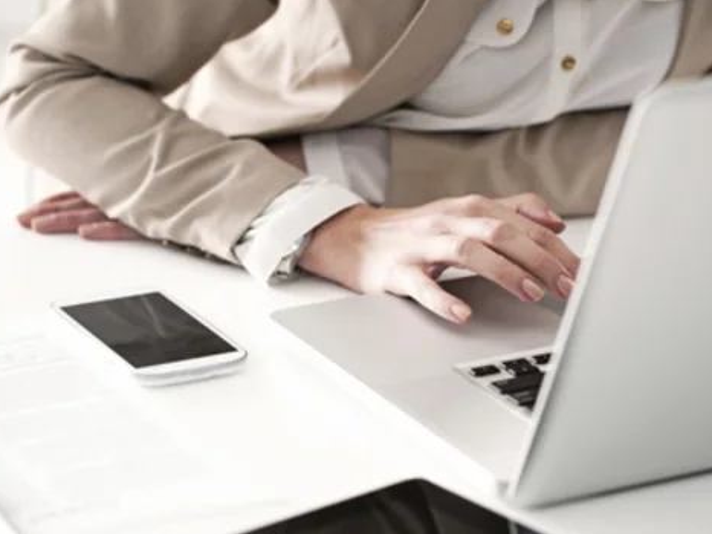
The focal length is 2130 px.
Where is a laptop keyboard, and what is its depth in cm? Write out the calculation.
Location: (511, 377)
Opposite edges: (456, 367), (543, 378)
Size in pixels = sqrt((543 - 456)^2 + (378 - 367)^2) = 88 px
Physical size: about 5.2 cm
Distance from the camera = focal length * physical size / size in pixels = 2130 * 5.2 / 88 = 125.9 cm
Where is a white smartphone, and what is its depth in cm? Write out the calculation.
Location: (153, 337)
Opposite edges: (54, 305), (242, 364)
Size in pixels = sqrt((242 - 54)^2 + (364 - 305)^2) = 197 px
Physical size: about 12.2 cm
Distance from the camera = focal length * physical size / size in pixels = 2130 * 12.2 / 197 = 131.9 cm
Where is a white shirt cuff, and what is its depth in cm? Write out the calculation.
Location: (291, 224)
Opposite edges: (242, 263), (341, 185)
Size in pixels = sqrt((341 - 242)^2 + (263 - 185)^2) = 126 px
Physical size: about 8.8 cm
Distance from the camera = focal length * physical size / size in pixels = 2130 * 8.8 / 126 = 148.8 cm
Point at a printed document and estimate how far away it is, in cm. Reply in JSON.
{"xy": [74, 449], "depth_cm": 118.5}
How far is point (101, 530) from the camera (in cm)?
110.2
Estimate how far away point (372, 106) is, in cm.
165.8
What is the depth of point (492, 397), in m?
1.235
